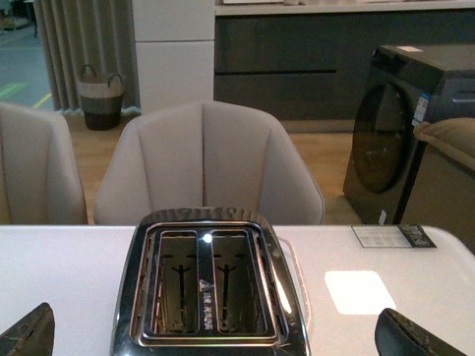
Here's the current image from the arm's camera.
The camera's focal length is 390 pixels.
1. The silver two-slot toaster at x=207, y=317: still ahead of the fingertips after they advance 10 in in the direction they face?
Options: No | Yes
No
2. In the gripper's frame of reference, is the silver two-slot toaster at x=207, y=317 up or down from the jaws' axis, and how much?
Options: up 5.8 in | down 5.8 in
down 5.8 in
